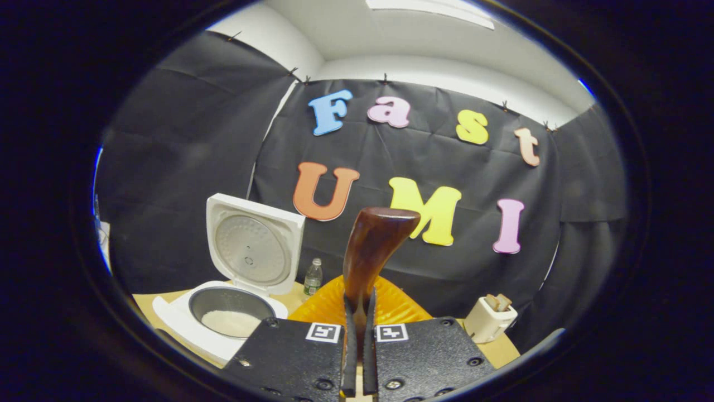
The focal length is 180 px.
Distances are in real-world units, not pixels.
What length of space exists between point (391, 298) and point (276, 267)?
297mm

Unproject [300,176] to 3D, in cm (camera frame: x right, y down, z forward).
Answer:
(-28.9, -15.9, 84.7)

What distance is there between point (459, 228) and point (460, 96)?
0.885 meters

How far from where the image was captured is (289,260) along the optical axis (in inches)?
12.25

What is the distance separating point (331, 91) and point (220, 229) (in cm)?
104.4

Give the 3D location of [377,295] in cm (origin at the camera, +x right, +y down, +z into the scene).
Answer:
(1.2, 6.5, 10.0)

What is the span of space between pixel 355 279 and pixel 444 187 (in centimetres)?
77.8

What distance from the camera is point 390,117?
82.7 centimetres

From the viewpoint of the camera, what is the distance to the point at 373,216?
81 mm

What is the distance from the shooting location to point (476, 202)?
703 mm

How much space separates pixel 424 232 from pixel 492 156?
59.5 cm

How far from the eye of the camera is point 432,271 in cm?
68.4

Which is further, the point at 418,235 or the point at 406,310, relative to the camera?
the point at 418,235

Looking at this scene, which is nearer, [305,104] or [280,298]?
[280,298]

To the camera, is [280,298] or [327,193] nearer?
[280,298]

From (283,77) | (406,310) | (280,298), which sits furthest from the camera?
(283,77)

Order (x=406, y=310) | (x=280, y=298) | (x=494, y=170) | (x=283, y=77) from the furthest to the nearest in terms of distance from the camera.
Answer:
(x=283, y=77) → (x=494, y=170) → (x=280, y=298) → (x=406, y=310)

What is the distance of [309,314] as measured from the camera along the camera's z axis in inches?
3.01

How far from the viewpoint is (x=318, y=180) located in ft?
2.754

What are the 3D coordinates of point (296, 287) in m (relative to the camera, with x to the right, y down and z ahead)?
(-0.273, 0.412, 0.678)

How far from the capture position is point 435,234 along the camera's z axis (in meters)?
0.720

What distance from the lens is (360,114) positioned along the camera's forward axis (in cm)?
85.2

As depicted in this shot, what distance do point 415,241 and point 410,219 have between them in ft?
2.316
